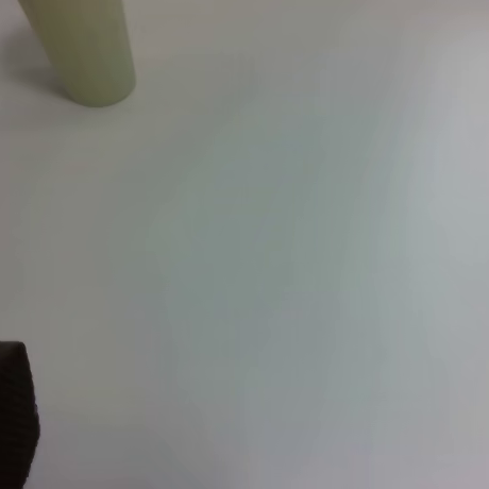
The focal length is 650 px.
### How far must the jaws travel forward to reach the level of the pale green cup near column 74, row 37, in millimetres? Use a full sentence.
Ignoring sideways offset, the pale green cup near column 74, row 37 is ahead of the fingertips along the approach axis by 359 mm.

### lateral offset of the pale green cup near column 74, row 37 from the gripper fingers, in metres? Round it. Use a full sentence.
The arm's lateral step to align the jaws with the pale green cup near column 74, row 37 is 0.13 m to the left.

